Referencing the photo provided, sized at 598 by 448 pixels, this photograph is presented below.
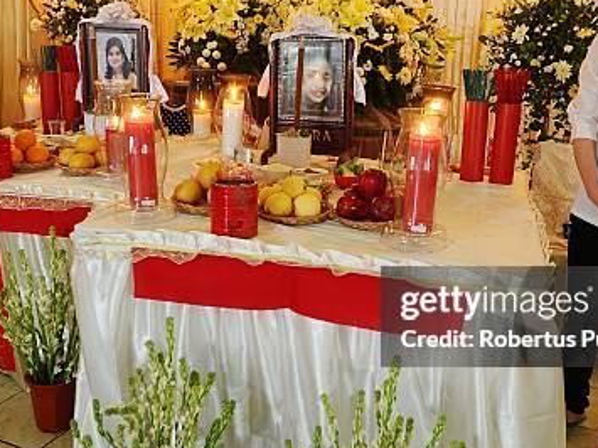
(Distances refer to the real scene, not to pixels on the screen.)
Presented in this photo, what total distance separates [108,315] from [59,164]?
0.74 meters

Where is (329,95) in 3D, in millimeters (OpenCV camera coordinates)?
(104, -444, 2272)

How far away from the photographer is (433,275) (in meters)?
1.43

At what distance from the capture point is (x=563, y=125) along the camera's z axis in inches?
114

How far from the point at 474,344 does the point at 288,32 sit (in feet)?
4.13

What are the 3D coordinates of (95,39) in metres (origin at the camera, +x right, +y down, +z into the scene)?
(-0.78, -0.71, 2.51)

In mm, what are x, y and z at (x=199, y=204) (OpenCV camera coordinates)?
(-260, -51, 1726)

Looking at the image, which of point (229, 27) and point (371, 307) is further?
point (229, 27)

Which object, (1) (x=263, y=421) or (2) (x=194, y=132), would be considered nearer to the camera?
(1) (x=263, y=421)

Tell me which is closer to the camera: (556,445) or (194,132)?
(556,445)

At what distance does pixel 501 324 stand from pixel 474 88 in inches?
38.3

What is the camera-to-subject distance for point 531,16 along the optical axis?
2685 mm

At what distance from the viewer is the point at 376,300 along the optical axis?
4.89ft

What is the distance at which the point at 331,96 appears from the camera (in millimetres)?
2274

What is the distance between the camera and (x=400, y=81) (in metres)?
2.68

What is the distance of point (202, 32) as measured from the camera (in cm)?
289

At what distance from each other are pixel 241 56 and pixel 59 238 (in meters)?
1.28

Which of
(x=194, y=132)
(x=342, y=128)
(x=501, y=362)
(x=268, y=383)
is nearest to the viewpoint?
(x=501, y=362)

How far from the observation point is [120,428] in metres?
1.52

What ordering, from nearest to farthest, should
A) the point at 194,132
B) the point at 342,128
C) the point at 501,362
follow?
the point at 501,362 < the point at 342,128 < the point at 194,132

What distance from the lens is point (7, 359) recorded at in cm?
238

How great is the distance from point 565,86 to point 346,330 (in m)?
1.72

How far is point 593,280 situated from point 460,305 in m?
0.92
